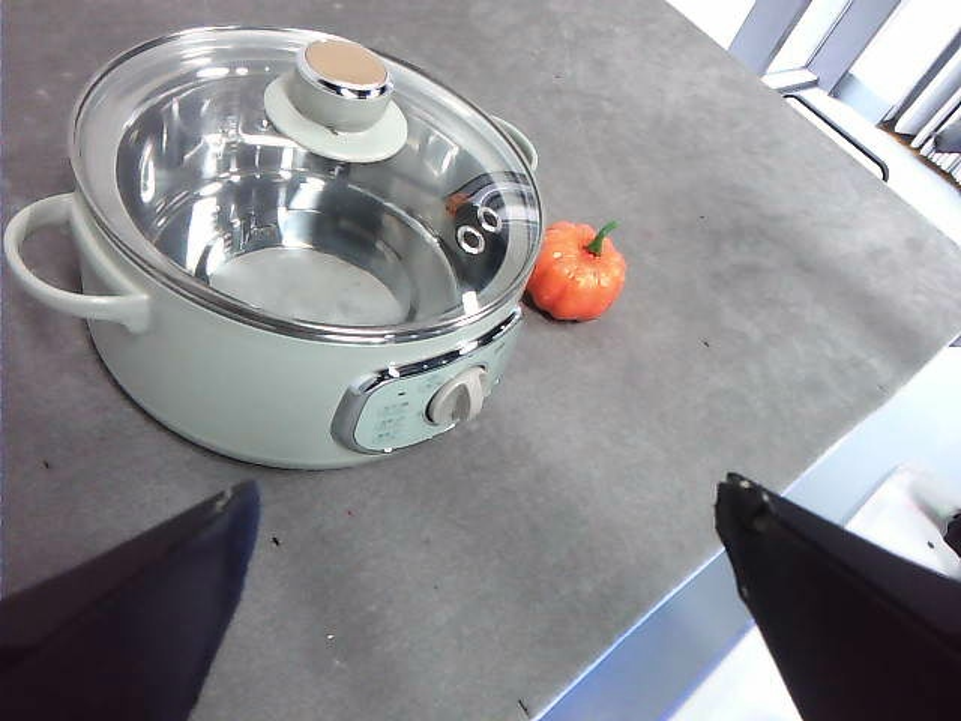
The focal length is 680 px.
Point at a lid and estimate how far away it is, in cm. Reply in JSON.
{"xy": [289, 176], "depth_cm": 45.1}
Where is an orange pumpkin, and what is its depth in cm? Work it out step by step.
Position in the image: (575, 281)
Endpoints: (576, 224), (576, 319)
Size in pixels = 319 - 224 = 95 px
Physical size: about 7.7 cm
Distance = focal length * physical size / size in pixels = 680 * 7.7 / 95 = 55.1 cm
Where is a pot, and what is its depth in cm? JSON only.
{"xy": [305, 226], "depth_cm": 48.5}
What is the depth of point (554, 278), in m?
0.524
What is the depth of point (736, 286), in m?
0.659
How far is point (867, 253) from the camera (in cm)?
77.8
